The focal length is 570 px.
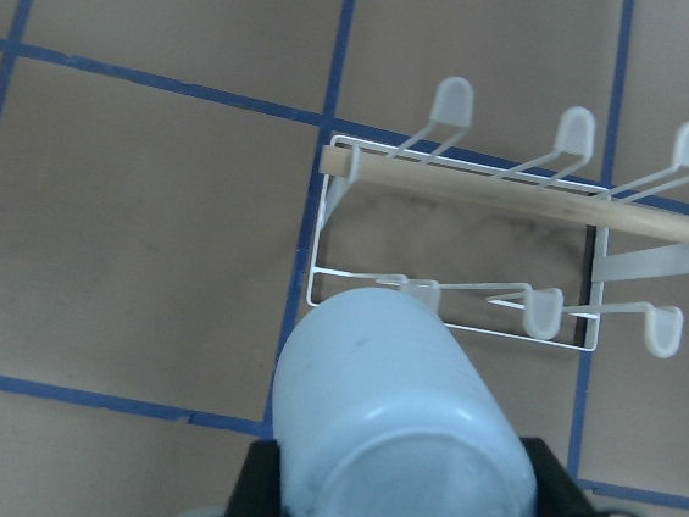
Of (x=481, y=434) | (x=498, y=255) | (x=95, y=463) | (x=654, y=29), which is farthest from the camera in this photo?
(x=654, y=29)

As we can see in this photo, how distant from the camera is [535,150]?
461 mm

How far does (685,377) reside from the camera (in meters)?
0.46

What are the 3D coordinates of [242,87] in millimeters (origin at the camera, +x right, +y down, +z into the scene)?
(-79, -132, 438)

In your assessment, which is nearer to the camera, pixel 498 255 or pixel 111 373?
pixel 111 373

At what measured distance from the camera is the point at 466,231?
0.45 metres

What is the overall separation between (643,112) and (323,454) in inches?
18.36

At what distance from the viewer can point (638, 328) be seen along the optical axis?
1.492ft

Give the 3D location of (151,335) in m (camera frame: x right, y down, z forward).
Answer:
(-0.139, 0.056, 0.412)

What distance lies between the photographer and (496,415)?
5.30 inches

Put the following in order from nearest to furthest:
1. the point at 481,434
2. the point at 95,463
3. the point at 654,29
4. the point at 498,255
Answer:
the point at 481,434
the point at 95,463
the point at 498,255
the point at 654,29

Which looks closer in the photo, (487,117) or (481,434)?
(481,434)

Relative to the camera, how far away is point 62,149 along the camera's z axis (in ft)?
1.37

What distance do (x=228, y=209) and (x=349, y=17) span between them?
0.18 metres

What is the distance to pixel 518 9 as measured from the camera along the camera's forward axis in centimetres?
47.2

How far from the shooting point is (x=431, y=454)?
122mm

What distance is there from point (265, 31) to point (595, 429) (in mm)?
406

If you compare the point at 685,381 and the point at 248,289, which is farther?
the point at 685,381

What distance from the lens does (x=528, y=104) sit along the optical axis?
464 mm

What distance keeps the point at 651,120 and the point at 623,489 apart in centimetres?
30.4

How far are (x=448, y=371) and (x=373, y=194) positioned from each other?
0.31m

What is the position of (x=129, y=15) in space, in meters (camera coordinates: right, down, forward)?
(-0.163, -0.185, 0.434)

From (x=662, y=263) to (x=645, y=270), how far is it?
0.02m
